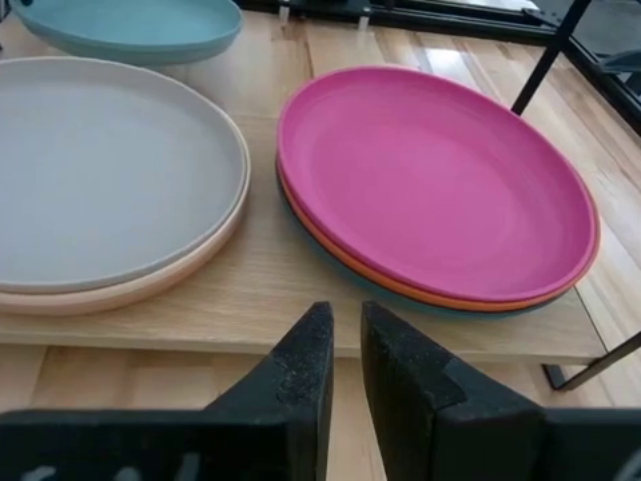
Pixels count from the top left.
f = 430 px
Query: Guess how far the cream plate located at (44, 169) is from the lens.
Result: It's about 24.5 cm away.
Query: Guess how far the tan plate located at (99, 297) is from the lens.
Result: It's about 18.9 cm away.
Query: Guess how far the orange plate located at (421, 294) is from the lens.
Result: It's about 20.9 cm away.
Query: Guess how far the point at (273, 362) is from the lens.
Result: It's about 7.3 cm away.
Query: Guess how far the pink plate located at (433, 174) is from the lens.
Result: It's about 29.4 cm away.
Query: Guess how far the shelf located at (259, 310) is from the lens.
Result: It's about 22.8 cm away.
